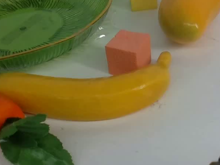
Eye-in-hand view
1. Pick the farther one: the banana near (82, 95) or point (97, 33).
point (97, 33)
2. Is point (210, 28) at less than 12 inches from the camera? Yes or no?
No.
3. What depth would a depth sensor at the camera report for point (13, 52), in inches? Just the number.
16.2
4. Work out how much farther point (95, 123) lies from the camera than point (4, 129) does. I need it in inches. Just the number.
2.2
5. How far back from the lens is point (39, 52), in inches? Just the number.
13.7
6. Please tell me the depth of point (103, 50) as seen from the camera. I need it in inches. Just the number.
15.7
